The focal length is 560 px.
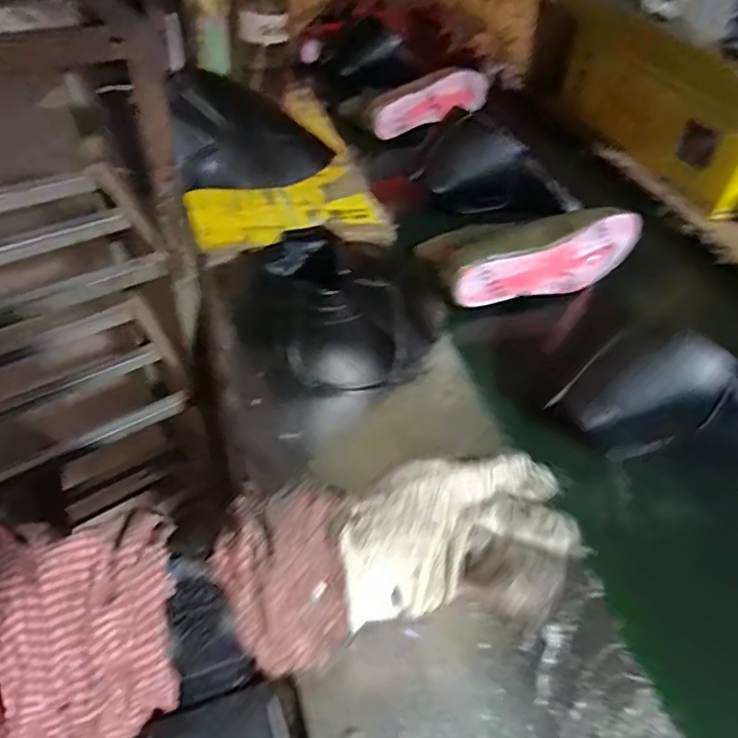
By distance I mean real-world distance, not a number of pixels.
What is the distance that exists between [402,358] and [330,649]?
0.285 m

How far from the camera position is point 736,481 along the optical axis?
56.5 cm

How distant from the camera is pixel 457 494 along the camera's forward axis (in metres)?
0.316

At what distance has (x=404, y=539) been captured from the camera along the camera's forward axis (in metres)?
0.304

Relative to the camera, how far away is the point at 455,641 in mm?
372

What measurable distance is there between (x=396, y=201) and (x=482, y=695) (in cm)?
60.7

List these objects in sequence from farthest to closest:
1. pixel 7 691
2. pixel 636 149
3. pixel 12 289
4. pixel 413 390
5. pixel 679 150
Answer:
pixel 636 149, pixel 679 150, pixel 12 289, pixel 413 390, pixel 7 691

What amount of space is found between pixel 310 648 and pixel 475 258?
17.65 inches

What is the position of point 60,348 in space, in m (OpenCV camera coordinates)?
(-0.448, -0.030, 0.819)

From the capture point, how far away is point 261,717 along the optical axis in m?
0.276

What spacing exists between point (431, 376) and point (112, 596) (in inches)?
13.75

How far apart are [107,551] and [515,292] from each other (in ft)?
1.688

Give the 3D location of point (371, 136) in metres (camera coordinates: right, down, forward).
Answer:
(0.004, -0.385, 0.934)

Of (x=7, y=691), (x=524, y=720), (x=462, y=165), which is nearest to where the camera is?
(x=7, y=691)

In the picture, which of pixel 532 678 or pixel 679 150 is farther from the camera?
pixel 679 150

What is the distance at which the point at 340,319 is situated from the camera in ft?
1.491

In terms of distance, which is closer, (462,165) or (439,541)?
(439,541)

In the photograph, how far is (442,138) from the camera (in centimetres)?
74.8

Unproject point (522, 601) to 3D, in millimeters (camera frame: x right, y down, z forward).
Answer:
(81, 123, 298)

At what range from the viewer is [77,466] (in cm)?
72.2

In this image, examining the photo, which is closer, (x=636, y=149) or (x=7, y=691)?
(x=7, y=691)

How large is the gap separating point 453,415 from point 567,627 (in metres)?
0.191

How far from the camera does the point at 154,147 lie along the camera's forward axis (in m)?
0.514
